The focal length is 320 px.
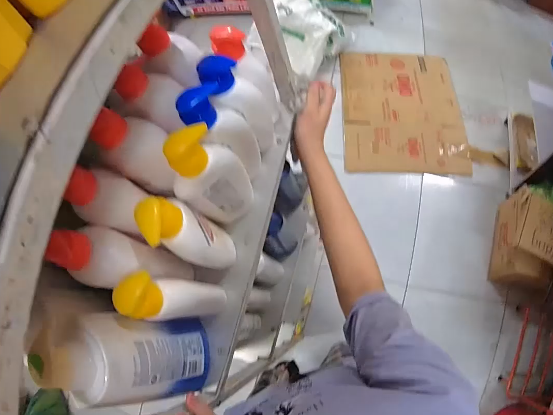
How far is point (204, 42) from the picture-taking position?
6.992 feet

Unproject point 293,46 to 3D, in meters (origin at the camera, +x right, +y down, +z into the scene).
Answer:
(0.093, -0.783, 1.402)

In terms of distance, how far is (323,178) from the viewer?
41.3 centimetres

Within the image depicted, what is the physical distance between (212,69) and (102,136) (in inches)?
4.68

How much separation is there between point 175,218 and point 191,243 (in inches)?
1.22

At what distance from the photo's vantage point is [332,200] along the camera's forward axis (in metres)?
0.406

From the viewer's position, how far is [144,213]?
0.226 metres

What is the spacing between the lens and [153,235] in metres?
0.223

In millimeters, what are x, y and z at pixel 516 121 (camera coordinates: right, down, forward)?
(1147, -409, 1140)

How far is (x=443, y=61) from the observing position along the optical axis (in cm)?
142.1

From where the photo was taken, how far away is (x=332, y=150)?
140.3cm

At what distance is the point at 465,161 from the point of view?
1271 mm

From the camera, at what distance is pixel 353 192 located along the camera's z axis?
133.9 centimetres

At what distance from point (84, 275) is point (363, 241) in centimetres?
31.1

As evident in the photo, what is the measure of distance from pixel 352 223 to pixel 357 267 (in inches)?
2.25

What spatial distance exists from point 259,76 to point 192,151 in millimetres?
125

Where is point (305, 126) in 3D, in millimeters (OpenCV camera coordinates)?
(39, -107, 410)
